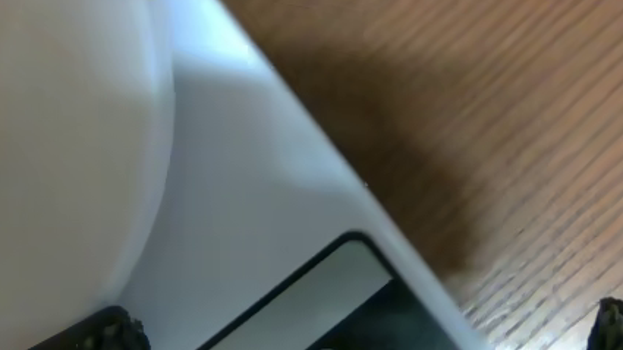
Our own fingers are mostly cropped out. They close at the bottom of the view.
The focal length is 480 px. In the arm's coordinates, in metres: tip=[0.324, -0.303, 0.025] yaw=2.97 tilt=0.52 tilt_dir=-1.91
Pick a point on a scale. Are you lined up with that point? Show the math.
Scale: pixel (235, 214)
Where the gripper would land: (360, 325)
Offset right in the picture: about -0.027 m
Offset up in the picture: about 0.024 m
Picture right, in the arm's axes = (cos(yaw), sin(yaw)) = (cos(2.97), sin(2.97)) = (-0.985, 0.171)
Picture up, in the arm's axes = (-sin(yaw), cos(yaw)) = (-0.171, -0.985)
Move = offset right * picture right + offset up * picture up = -0.027 * (-0.985, 0.171) + 0.024 * (-0.171, -0.985) = (0.022, -0.028) m
Goal = tip + move = (0.324, -0.303) + (0.022, -0.028) = (0.346, -0.331) m
Length of the move = sqrt(0.022^2 + (-0.028)^2) = 0.036 m
Lined up (within 0.02 m)? 0.036 >= 0.02, so no
